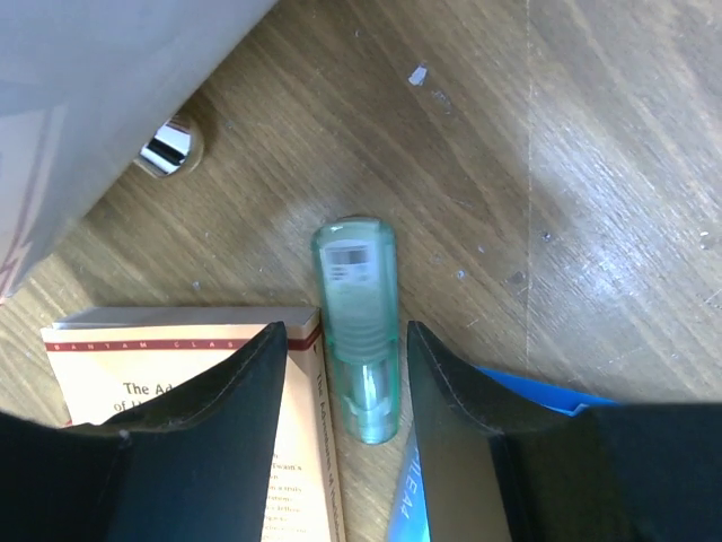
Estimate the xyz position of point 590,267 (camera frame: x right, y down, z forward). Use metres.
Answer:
(0.073, -0.002, 0.141)

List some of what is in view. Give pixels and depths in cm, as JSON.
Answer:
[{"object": "green translucent marker", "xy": [359, 328], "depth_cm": 14.9}]

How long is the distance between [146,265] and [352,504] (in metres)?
0.133

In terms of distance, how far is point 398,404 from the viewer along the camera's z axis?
167 mm

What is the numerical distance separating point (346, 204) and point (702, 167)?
10.7 cm

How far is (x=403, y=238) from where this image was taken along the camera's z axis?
0.153 m

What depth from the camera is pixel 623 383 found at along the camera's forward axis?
14.9 centimetres

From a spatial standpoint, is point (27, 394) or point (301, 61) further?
point (27, 394)

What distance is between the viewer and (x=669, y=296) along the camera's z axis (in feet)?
0.454

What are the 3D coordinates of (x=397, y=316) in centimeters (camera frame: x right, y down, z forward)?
(1.2, 1.5, 15.5)

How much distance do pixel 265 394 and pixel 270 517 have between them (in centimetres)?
9.2

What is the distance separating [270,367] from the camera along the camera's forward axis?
121 mm

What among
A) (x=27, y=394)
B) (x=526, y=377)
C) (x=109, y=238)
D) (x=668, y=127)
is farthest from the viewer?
(x=27, y=394)

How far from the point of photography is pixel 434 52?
0.134 metres

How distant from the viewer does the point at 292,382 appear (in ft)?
0.513

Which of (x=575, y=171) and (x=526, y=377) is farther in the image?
(x=526, y=377)

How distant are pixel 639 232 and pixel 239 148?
134 mm

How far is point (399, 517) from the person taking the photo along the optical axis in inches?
6.95
